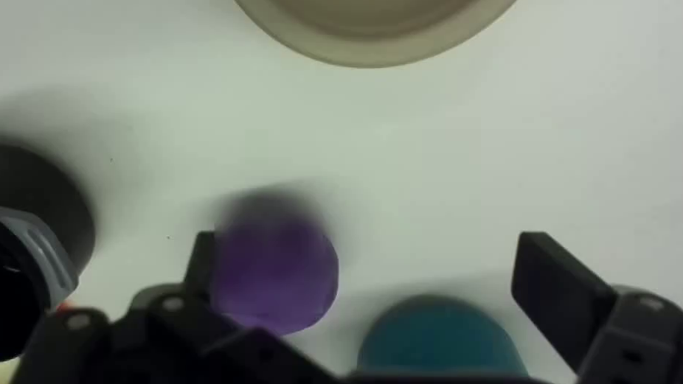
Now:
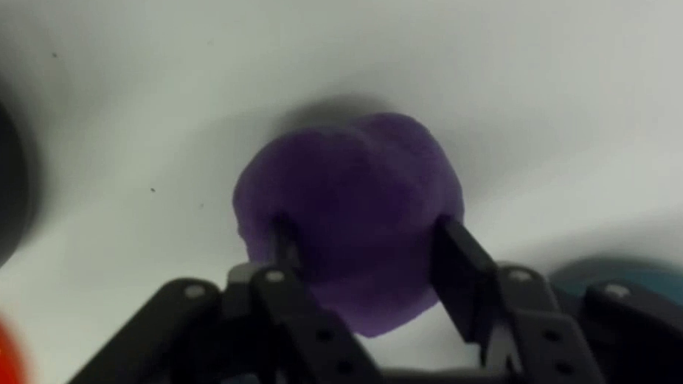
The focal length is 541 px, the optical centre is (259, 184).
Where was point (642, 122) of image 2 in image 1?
[453, 226]
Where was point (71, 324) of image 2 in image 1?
[110, 306]
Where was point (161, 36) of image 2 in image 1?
[177, 155]
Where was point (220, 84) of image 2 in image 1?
[212, 184]
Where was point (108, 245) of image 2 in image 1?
[137, 264]
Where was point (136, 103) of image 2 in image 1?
[160, 189]
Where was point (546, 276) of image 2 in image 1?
[397, 299]
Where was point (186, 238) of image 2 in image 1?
[187, 264]
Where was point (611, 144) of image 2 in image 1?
[435, 235]
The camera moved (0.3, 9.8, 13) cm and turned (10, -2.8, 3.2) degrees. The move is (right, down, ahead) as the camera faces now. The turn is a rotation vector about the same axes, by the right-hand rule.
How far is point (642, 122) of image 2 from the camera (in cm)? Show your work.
Same point in image 1: (453, 226)
Lens distortion: small
Without the rotation = (453, 226) rotated by (-10, 2.8, -3.2) degrees = (494, 313)
Shift in y = 313 - 122 = 191 px
Pixels from centre = 313 - 184 = 129 px
Depth = (focal length × move down - pixels from centre × move ahead) / shift = (541 × 9.8 - 129 × 13) / 191 = (5301.8 - 1677) / 191 = 3624.8 / 191 = 19.0 cm
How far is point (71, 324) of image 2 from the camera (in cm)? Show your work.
Same point in image 1: (110, 306)
Lens distortion: small
Without the rotation = (110, 306) rotated by (-10, 2.8, -3.2) degrees = (140, 416)
Shift in y = 416 - 324 = 92 px
Pixels from centre = 416 - 184 = 232 px
Depth = (focal length × move down - pixels from centre × move ahead) / shift = (541 × 9.8 - 232 × 13) / 92 = (5301.8 - 3016) / 92 = 2285.8 / 92 = 24.8 cm
